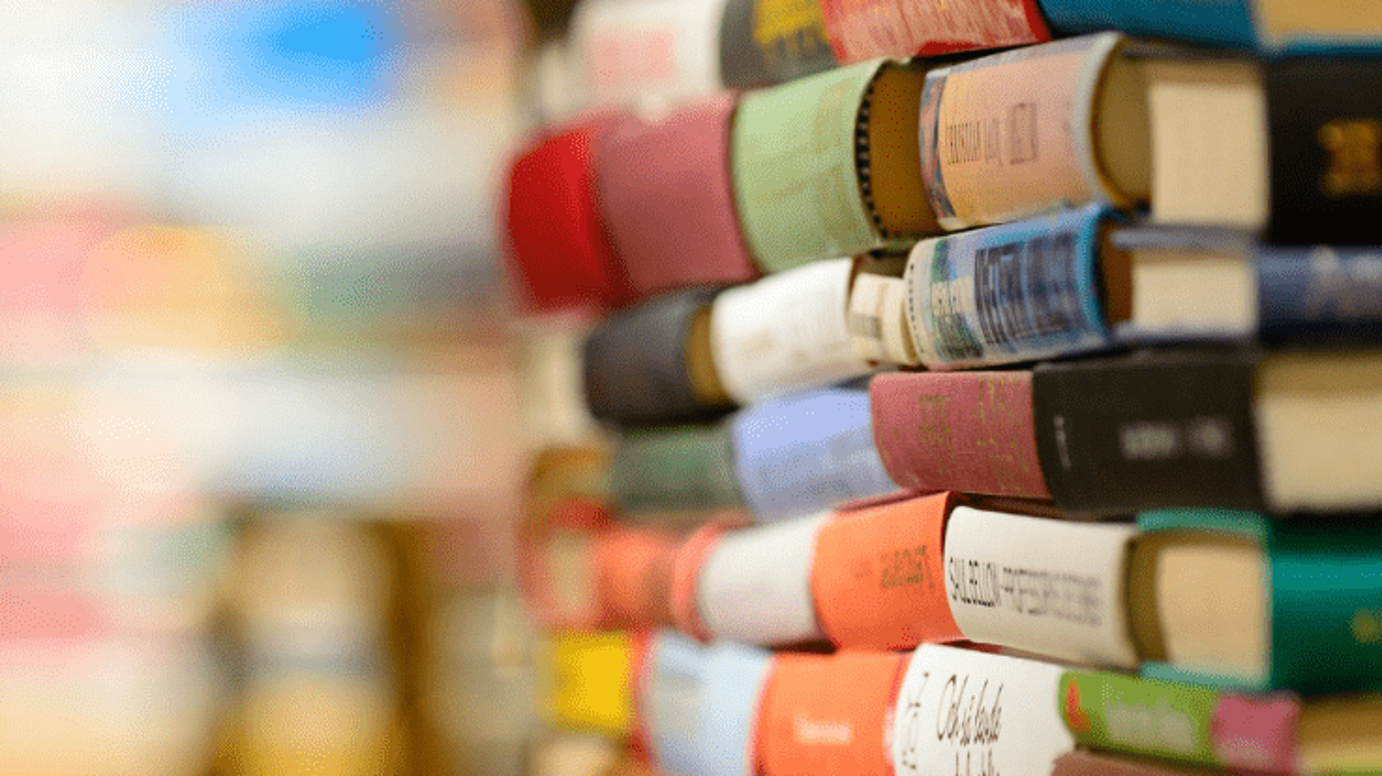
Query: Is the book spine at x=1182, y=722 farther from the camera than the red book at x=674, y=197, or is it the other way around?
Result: The red book
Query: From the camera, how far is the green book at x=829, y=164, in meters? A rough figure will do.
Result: Roughly 0.72 meters
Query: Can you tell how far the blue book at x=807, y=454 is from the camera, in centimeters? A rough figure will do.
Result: Roughly 77 centimeters
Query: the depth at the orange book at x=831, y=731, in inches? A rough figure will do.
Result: Roughly 29 inches
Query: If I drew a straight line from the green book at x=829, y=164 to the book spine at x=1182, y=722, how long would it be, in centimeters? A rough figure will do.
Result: Roughly 17 centimeters
